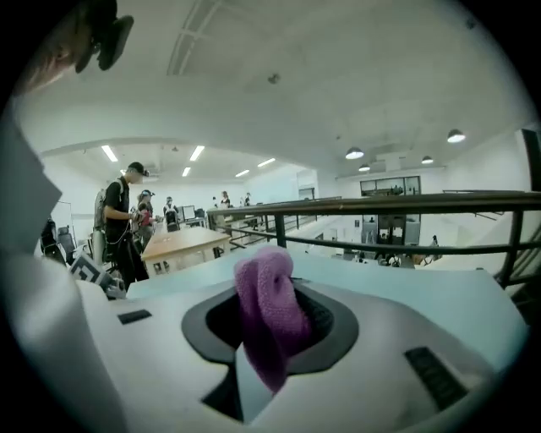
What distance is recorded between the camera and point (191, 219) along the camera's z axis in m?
3.981

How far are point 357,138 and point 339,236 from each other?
14.660 ft

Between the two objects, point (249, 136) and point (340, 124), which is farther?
point (340, 124)

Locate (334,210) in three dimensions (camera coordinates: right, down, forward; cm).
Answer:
(32.0, -2.0, 61.2)

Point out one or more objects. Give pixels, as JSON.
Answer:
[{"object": "cloth", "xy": [269, 309]}]

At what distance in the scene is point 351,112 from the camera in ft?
8.227

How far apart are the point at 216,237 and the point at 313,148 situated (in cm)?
405.6

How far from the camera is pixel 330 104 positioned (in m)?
2.377

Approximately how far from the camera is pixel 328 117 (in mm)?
2812

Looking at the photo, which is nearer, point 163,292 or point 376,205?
point 163,292

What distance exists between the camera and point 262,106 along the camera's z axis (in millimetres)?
2381

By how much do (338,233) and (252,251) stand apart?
6.284 m

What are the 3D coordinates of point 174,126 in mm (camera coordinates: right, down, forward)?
(-1479, -1339, 1442)

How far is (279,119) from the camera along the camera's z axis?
107.84 inches

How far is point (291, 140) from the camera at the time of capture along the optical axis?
320.4 cm

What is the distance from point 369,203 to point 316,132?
149.98 inches

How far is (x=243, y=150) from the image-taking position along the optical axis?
2.442 meters

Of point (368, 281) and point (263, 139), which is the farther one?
point (263, 139)
